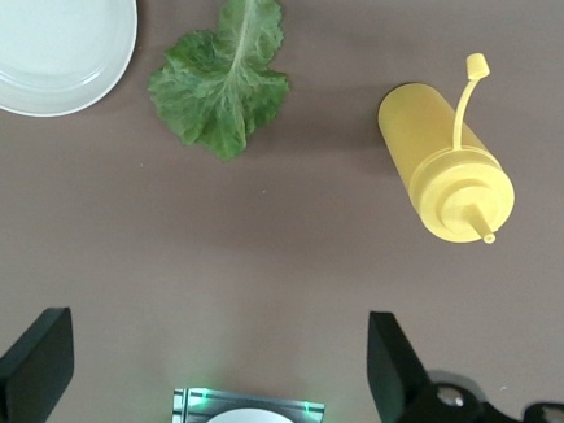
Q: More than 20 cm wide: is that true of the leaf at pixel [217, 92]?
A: No
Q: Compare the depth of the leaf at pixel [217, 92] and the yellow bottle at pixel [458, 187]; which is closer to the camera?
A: The yellow bottle
